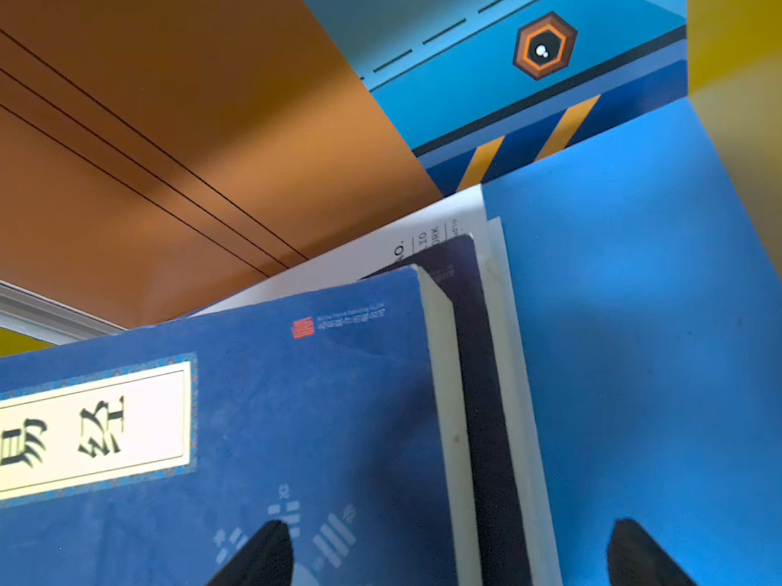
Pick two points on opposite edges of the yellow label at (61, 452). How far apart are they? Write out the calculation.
True span ≈ 3.2 cm
Edge pixels: (49, 390), (68, 488)
Span in pixels = √((68 − 49)² + (488 − 390)²) = 100 px
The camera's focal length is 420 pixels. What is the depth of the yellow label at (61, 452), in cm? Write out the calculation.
Distance = focal length × true span ÷ span in pixels = 420 × 3.2 ÷ 100 = 13.4 cm
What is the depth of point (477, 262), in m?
0.159
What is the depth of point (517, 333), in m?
0.186
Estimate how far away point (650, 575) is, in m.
0.075
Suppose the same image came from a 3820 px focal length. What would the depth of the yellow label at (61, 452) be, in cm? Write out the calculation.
Distance = focal length × true span ÷ span in pixels = 3820 × 3.2 ÷ 100 = 122.2 cm
